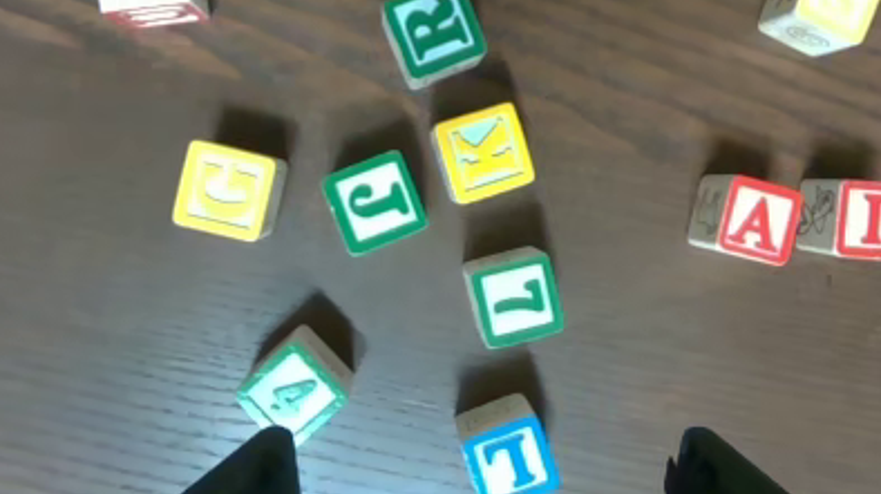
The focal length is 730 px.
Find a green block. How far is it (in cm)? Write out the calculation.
Pixel: (372, 193)
Endpoints: (336, 218), (415, 186)
Span in pixels = √((415 − 336)² + (218 − 186)²) = 85 px
Physical span ≈ 3.0 cm
Depth = focal length × physical span ÷ span in pixels = 730 × 3.0 ÷ 85 = 25.8 cm
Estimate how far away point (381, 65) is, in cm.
28.4
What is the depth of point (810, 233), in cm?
29.6
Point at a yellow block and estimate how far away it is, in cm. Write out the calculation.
Pixel: (486, 159)
Endpoints: (444, 166), (523, 142)
Span in pixels = √((523 − 444)² + (166 − 142)²) = 83 px
Physical span ≈ 3.0 cm
Depth = focal length × physical span ÷ span in pixels = 730 × 3.0 ÷ 83 = 26.4 cm
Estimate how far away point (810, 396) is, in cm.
31.1
